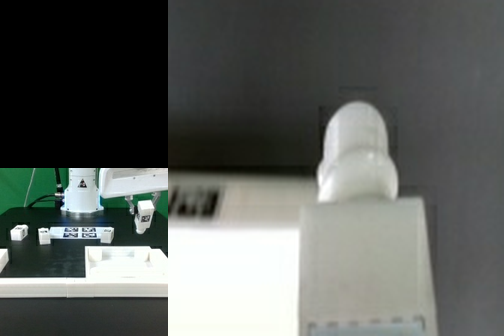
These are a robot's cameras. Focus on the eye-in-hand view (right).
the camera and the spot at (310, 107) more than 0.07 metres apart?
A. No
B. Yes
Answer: B.
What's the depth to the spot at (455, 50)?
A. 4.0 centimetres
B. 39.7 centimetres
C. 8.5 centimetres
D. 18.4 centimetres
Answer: D.
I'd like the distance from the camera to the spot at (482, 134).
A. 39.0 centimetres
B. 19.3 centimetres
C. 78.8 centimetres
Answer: B.
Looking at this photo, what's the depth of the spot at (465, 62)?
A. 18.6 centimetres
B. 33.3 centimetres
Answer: A.
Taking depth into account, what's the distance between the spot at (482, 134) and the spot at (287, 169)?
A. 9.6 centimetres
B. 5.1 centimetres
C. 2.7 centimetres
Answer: A.
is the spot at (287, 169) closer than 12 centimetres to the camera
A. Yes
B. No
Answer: B.
